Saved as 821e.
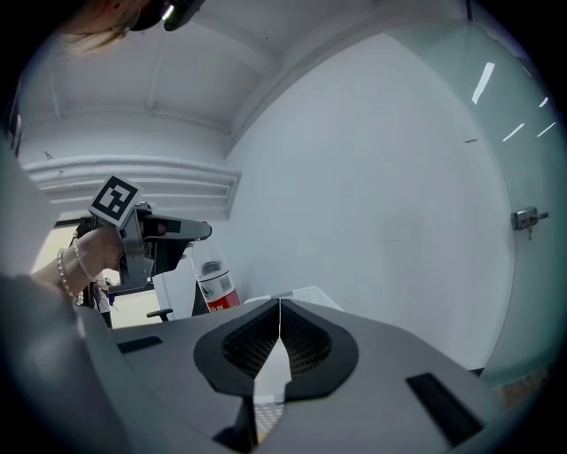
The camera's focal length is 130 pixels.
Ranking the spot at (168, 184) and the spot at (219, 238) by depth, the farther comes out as the spot at (219, 238).
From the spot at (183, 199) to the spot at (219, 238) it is 69 centimeters.
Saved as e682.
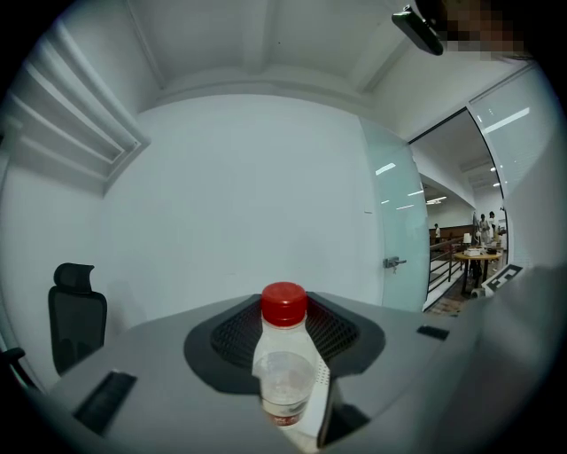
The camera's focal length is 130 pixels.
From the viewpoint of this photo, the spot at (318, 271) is 89 centimeters away.
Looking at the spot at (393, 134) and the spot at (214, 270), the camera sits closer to the spot at (214, 270).
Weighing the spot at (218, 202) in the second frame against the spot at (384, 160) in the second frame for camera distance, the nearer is the spot at (218, 202) in the second frame.
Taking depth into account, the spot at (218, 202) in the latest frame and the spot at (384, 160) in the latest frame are 154 centimeters apart.
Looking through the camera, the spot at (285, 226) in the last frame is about 88 centimeters away.
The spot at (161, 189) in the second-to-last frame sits 125 centimeters from the camera.
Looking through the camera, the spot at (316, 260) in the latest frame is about 90 centimeters away.
